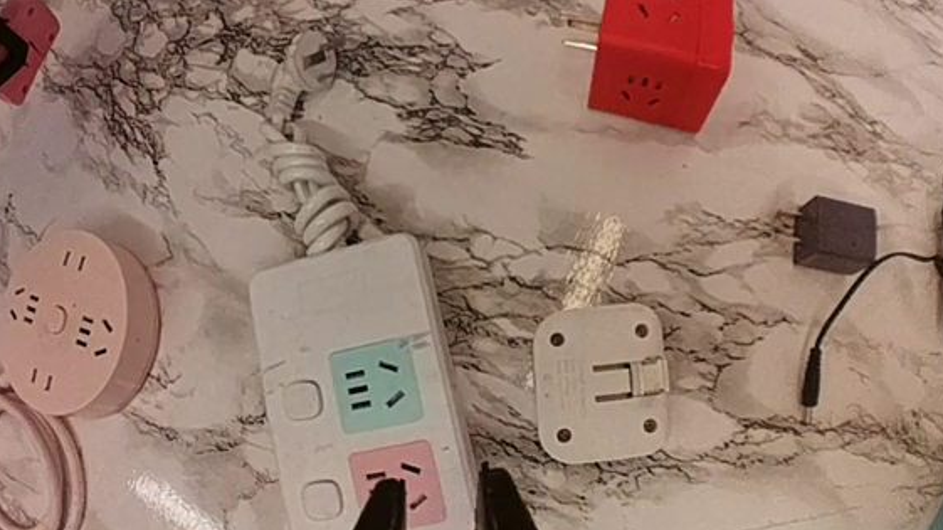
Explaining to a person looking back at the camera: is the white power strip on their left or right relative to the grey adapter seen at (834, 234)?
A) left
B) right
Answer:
B
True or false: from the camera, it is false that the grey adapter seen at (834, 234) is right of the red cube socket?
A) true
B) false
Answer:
B
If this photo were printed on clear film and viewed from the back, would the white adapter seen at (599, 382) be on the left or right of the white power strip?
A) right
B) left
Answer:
B
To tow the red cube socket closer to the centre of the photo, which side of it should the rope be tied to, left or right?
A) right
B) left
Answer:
B
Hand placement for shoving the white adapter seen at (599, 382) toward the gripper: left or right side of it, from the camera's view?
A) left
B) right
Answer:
B
